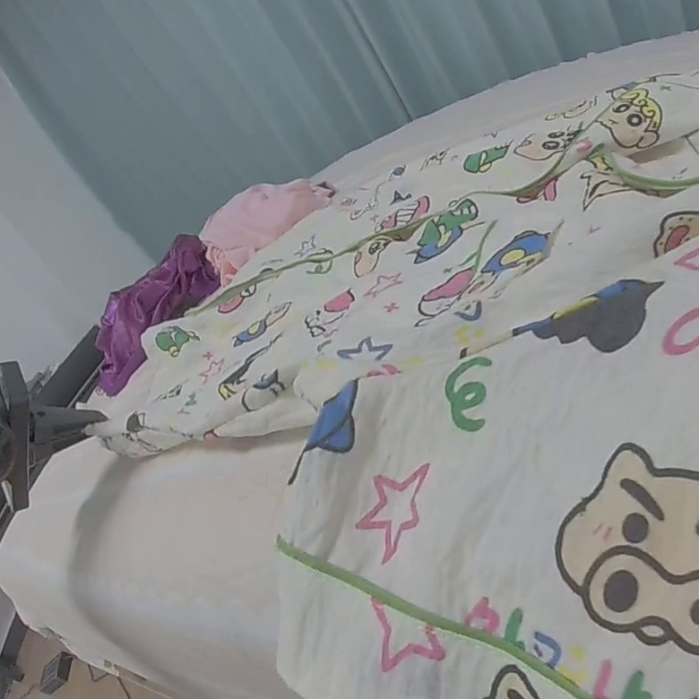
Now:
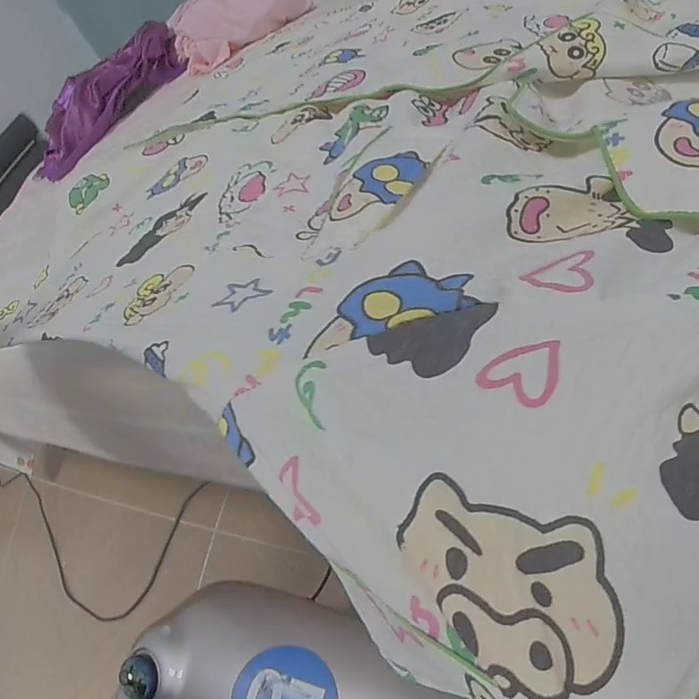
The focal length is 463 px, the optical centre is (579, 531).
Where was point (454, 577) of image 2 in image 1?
moved
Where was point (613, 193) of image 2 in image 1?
moved
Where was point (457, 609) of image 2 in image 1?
moved
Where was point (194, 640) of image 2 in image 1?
out of view
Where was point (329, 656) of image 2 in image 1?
out of view
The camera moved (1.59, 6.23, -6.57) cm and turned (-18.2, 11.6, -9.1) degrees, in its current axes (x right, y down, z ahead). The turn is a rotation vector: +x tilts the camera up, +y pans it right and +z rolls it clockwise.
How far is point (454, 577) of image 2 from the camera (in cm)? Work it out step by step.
Match in image 1: it moved, so can't triangulate
Depth by eye ≈ 9.2 cm
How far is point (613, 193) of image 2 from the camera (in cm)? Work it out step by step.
Match in image 1: it moved, so can't triangulate
Depth by eye ≈ 14.3 cm
